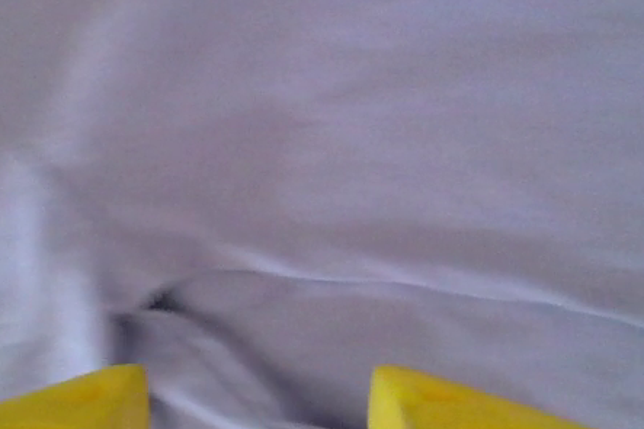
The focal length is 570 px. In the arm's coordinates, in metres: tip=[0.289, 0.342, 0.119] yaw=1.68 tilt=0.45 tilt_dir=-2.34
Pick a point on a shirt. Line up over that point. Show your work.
Shirt: at (268, 314)
Spot straight below the gripper: (347, 254)
Gap right in the image ≈ -0.027 m
Gap up in the image ≈ -0.023 m
Image right, in the arm's axes = (cos(yaw), sin(yaw)) = (cos(1.68), sin(1.68)) = (-0.109, 0.994)
Image up, in the arm's axes = (-sin(yaw), cos(yaw)) = (-0.994, -0.109)
Move = gap right × image right + gap up × image up = -0.027 × (-0.109, 0.994) + (-0.023) × (-0.994, -0.109) = (0.026, -0.024) m
Target = tip + move = (0.289, 0.342) + (0.026, -0.024) = (0.315, 0.318) m
Length of the move = √(0.026² + (-0.024)²) = 0.035 m
Lined up to begin with (within 0.02 m)? 0.035 ≥ 0.02, so no
